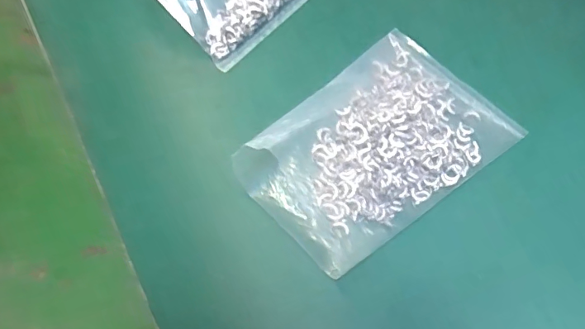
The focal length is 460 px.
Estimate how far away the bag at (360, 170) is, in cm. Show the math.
Endpoints: (278, 224), (464, 82)
True span ≈ 17.9 cm
Apparent span = √((464 - 278)² + (224 - 82)²) = 234 px
Depth = focal length × true span / apparent span = 460 × 17.9 / 234 = 35.2 cm
